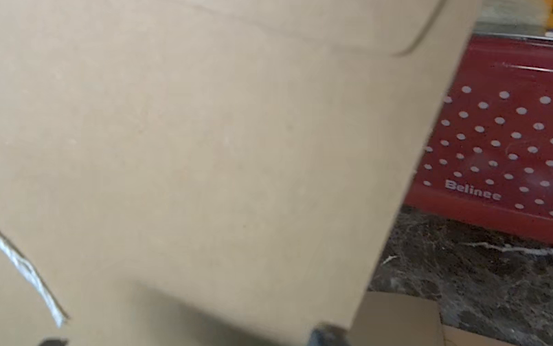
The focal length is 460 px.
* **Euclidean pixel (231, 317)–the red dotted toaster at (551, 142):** 35.7 centimeters.
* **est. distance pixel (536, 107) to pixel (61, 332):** 35.2 centimeters.
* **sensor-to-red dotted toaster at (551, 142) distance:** 38.7 centimeters.
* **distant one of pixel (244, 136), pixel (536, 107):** Pixel (536, 107).
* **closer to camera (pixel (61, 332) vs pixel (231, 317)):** Pixel (231, 317).
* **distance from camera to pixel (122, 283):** 11.2 centimeters.
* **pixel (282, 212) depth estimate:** 8.9 centimeters.
